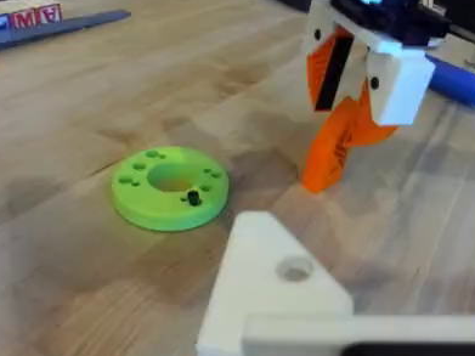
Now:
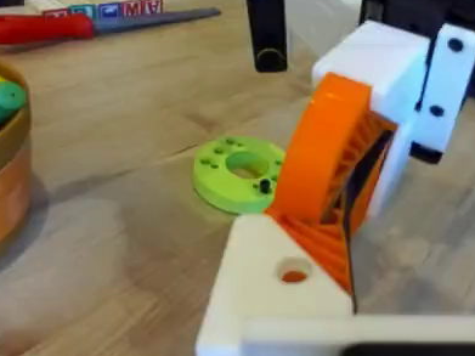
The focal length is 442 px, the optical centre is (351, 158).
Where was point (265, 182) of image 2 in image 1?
[193, 194]
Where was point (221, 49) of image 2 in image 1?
[134, 53]
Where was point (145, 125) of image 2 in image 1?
[52, 148]
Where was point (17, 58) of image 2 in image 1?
out of view
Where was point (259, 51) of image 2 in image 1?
moved
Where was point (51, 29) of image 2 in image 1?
out of view
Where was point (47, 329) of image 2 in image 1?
out of view
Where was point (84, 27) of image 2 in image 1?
out of view
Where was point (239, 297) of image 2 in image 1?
on the gripper
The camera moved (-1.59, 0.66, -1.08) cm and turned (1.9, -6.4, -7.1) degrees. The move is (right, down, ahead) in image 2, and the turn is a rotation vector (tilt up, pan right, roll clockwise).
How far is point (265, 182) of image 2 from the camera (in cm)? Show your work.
In image 1: (193, 194)
Lens distortion: small
Corrected for the turn = (193, 194) rotated by (-1.9, 6.4, 7.1) degrees = (242, 191)
Parallax in x = 242 − 265 = -23 px
Pixels from centre = 242 − 351 = -109 px
Depth = (focal length × move right − pixels from centre × move ahead) / parallax = (442 × (-1.59) − (-109) × (-1.08)) / (-23) = (-702.78 − 117.72) / (-23) = -820.5 / (-23) = 35.7 cm
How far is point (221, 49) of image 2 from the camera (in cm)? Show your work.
In image 1: (134, 53)
Lens distortion: small
Corrected for the turn = (134, 53) rotated by (-1.9, 6.4, 7.1) degrees = (206, 51)
Parallax in x = 206 − 221 = -15 px
Pixels from centre = 206 − 351 = -145 px
Depth = (focal length × move right − pixels from centre × move ahead) / parallax = (442 × (-1.59) − (-145) × (-1.08)) / (-15) = (-702.78 − 156.6) / (-15) = -859.38 / (-15) = 57.3 cm
